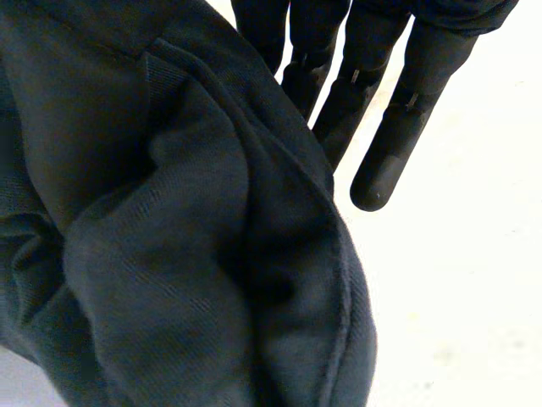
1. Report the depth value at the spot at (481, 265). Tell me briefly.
53.1 centimetres.
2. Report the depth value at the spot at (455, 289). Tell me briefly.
53.5 centimetres.
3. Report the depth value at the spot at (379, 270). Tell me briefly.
57.0 centimetres.
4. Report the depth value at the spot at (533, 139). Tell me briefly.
54.1 centimetres.
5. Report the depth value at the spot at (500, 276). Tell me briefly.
52.2 centimetres.
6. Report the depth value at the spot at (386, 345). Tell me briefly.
54.9 centimetres.
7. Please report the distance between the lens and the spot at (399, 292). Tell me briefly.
About 55.7 centimetres from the camera.
